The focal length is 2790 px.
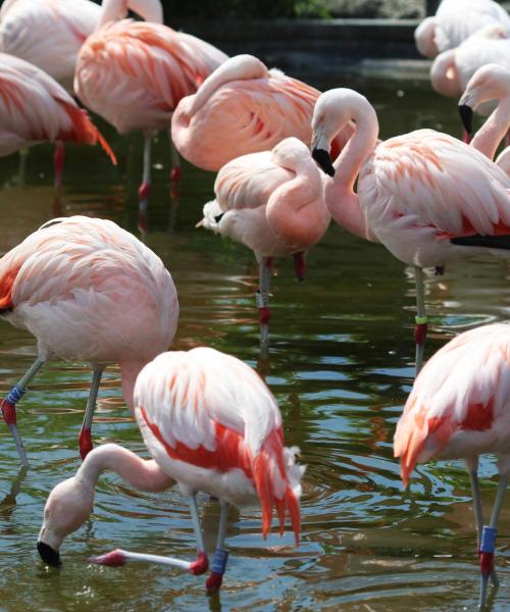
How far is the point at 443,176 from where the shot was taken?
10.6 m

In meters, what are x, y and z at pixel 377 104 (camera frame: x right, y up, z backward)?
(1.08, 1.76, -24.42)

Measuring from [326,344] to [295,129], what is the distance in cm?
219

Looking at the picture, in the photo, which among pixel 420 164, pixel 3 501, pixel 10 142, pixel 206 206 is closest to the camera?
pixel 3 501

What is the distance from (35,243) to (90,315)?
54 centimetres

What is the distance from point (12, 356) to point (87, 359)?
2371 mm

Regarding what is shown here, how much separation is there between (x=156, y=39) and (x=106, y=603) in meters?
9.62

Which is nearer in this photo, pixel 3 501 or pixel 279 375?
pixel 3 501

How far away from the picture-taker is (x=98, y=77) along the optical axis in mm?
16453

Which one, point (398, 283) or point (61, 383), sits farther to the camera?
point (398, 283)

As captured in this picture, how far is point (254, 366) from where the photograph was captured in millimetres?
11500

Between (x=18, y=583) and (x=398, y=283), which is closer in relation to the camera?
(x=18, y=583)

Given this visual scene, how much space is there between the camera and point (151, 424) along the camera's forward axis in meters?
7.59

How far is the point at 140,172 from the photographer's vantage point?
19.7 m

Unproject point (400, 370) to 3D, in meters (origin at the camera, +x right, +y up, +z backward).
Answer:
(0.60, -0.27, -11.58)

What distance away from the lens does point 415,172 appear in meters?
10.6

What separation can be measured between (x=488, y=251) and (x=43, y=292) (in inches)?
86.9

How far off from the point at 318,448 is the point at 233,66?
471 cm

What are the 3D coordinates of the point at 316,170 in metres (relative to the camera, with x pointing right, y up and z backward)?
(0.26, 0.56, -11.62)

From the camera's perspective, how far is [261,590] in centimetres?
754

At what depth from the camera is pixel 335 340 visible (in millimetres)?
12375

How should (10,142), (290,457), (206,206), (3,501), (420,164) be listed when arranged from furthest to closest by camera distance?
(10,142), (206,206), (420,164), (3,501), (290,457)

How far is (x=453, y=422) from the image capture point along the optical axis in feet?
23.9
